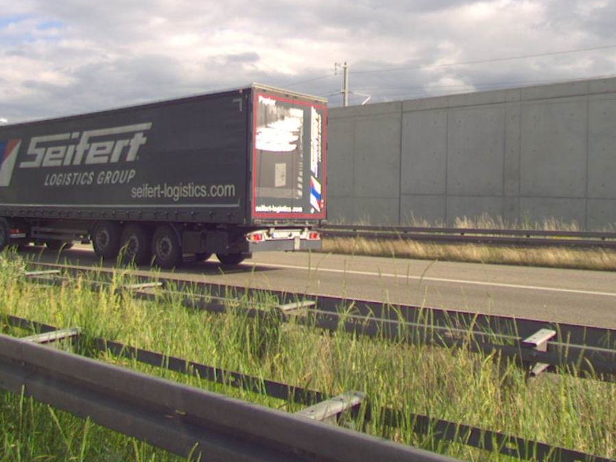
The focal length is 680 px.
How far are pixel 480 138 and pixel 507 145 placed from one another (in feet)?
3.72

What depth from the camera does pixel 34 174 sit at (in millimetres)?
19852

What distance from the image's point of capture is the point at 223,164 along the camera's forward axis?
1469 centimetres

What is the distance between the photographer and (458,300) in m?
11.2

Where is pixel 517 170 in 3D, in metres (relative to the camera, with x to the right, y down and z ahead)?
(7.73, -2.19, 25.35)

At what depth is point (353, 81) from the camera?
13.3 m

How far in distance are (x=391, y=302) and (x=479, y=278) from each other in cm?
475

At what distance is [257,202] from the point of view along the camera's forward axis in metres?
14.0

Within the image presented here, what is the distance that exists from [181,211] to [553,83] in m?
15.3

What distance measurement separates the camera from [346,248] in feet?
44.5

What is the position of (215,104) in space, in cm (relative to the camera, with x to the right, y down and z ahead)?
(-205, -269, 1477)

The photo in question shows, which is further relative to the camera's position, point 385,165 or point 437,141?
point 437,141

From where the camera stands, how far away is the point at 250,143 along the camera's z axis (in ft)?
46.5

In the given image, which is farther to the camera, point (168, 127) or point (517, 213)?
point (517, 213)

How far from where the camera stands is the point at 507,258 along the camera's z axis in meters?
19.1

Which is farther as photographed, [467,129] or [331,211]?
[467,129]

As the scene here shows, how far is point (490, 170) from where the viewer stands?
26.0 meters

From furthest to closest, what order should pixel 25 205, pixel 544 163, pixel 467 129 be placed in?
pixel 467 129
pixel 544 163
pixel 25 205

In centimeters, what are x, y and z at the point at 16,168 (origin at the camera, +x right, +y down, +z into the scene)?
(-890, -185, 2043)

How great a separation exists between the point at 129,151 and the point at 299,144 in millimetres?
5562

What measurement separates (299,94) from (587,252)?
357 inches

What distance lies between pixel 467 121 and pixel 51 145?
612 inches

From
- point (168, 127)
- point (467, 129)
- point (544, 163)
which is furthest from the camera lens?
point (467, 129)
